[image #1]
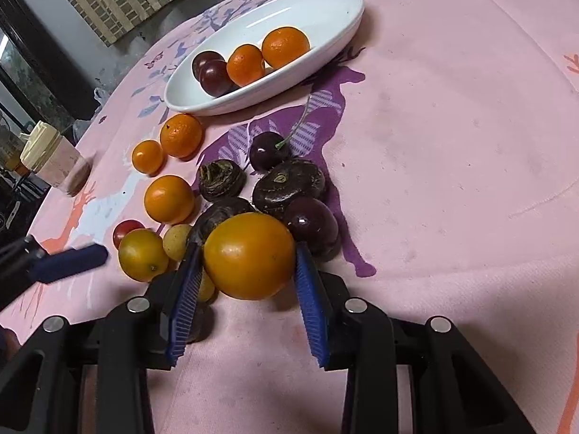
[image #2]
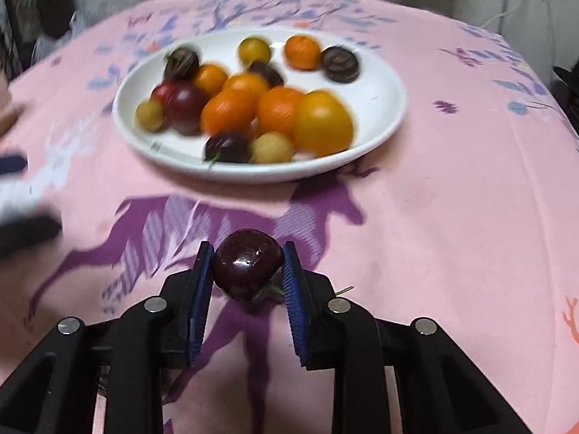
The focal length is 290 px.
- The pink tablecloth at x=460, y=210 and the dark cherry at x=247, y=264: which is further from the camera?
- The pink tablecloth.
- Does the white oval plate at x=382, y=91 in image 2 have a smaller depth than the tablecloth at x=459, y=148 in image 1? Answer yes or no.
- No.
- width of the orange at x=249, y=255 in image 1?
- 37 mm.
